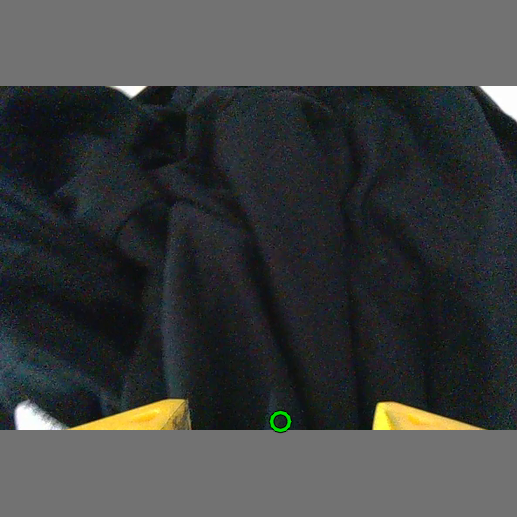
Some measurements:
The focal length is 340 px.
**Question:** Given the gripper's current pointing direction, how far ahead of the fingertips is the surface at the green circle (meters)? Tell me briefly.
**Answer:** Around 0.026 meters forward.

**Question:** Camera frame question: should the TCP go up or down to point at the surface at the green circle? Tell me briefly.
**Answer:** Should be down.

